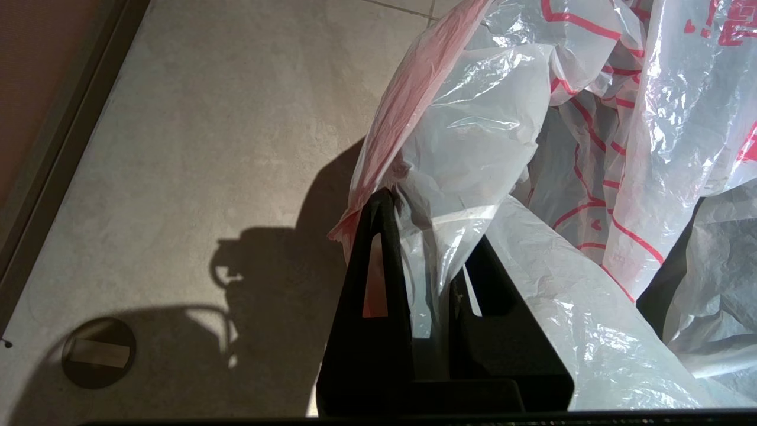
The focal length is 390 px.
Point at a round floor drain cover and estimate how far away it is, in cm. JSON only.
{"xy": [101, 344], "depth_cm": 35.6}
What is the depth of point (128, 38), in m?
0.41
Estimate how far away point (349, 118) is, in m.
0.43
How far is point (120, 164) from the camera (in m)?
0.39
